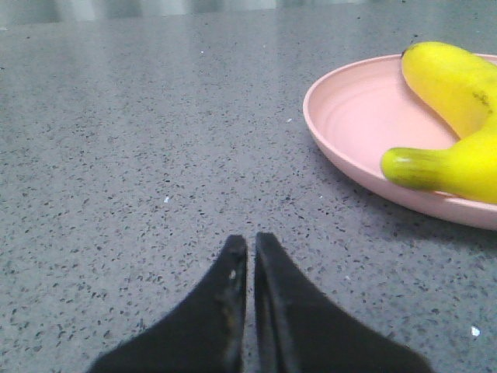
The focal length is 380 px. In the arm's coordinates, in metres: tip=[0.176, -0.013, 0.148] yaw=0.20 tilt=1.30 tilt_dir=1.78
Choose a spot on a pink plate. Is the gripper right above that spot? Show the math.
Pink plate: at (349, 132)
Going straight down, the gripper lands at: (246, 355)
Offset right in the picture: about 0.071 m
Offset up in the picture: about 0.156 m
Picture right, in the arm's axes = (cos(yaw), sin(yaw)) = (cos(0.20), sin(0.20)) = (0.980, 0.199)
Picture up, in the arm's axes = (-sin(yaw), cos(yaw)) = (-0.199, 0.980)
Move = offset right * picture right + offset up * picture up = 0.071 * (0.980, 0.199) + 0.156 * (-0.199, 0.980) = (0.039, 0.167) m
Target = tip + move = (0.176, -0.013) + (0.039, 0.167) = (0.215, 0.154) m
Length of the move = sqrt(0.039^2 + 0.167^2) = 0.171 m
Lined up (within 0.02 m)? 0.171 >= 0.02, so no
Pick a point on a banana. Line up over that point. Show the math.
Banana: at (454, 124)
Going straight down, the gripper lands at: (246, 355)
Offset right in the picture: about 0.130 m
Offset up in the picture: about 0.136 m
Picture right, in the arm's axes = (cos(yaw), sin(yaw)) = (cos(0.20), sin(0.20)) = (0.980, 0.199)
Picture up, in the arm's axes = (-sin(yaw), cos(yaw)) = (-0.199, 0.980)
Move = offset right * picture right + offset up * picture up = 0.130 * (0.980, 0.199) + 0.136 * (-0.199, 0.980) = (0.100, 0.159) m
Target = tip + move = (0.176, -0.013) + (0.100, 0.159) = (0.276, 0.146) m
Length of the move = sqrt(0.100^2 + 0.159^2) = 0.188 m
Already lined up (within 0.02 m)? 0.188 >= 0.02, so no
